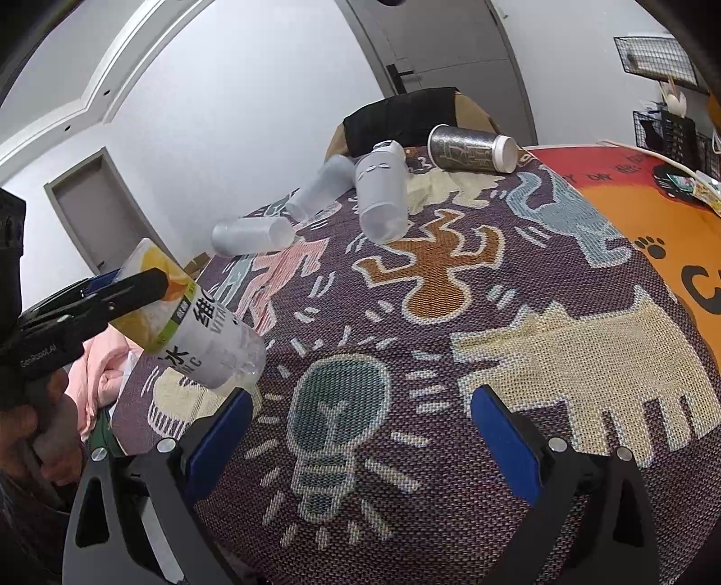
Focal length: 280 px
### Looking from the camera, how much further away is the cloth at (449, 360) than point (449, 510) in cm? Round it. Leave out the unit.
7

### Give me the range from the camera to point (503, 373). (Unit: cm) Round it. Leave out the unit.
15

### How far apart, point to point, are point (503, 373) and the cloth at (449, 360) in cm? Round it. Leave out the unit.
4

